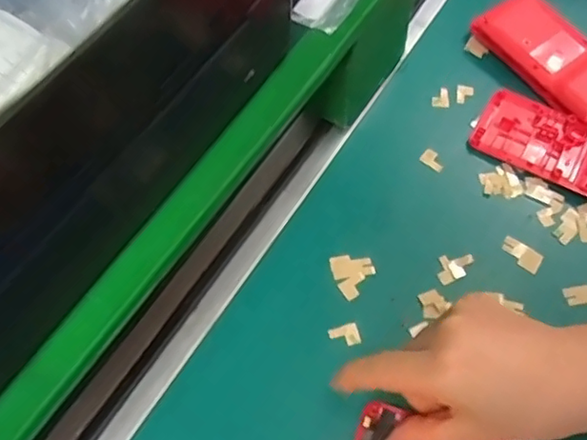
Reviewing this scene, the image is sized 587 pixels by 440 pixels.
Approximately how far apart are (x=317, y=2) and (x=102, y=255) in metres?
0.189

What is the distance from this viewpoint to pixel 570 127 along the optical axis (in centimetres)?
42.8

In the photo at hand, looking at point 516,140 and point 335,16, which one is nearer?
point 335,16

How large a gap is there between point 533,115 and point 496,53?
66mm

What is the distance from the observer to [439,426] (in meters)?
0.302

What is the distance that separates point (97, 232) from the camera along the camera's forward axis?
1.105 ft

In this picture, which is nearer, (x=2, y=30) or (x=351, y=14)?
(x=2, y=30)

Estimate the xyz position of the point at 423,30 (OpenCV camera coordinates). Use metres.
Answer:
(0.107, -0.156, 0.483)

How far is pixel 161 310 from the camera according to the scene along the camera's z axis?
0.380 meters

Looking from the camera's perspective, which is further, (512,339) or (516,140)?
(516,140)

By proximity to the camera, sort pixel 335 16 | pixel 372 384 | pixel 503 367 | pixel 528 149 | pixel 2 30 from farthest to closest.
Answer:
pixel 528 149
pixel 335 16
pixel 372 384
pixel 503 367
pixel 2 30

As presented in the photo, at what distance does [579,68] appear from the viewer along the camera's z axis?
1.428ft

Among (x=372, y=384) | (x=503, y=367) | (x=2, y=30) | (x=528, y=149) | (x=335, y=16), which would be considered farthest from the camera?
(x=528, y=149)

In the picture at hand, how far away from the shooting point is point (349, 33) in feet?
1.124

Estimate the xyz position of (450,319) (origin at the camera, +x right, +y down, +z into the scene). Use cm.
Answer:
(7.8, 4.9, 28.8)

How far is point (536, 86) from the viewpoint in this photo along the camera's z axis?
1.459 feet

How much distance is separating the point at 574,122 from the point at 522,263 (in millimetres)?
124

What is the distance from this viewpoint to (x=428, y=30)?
18.94 inches

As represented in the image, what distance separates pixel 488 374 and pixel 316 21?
0.697ft

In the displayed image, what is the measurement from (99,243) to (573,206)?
31.4 centimetres

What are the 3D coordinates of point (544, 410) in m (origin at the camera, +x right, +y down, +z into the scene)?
(0.121, 0.092, 0.277)

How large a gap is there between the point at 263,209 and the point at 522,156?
0.625 ft

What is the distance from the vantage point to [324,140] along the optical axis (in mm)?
432
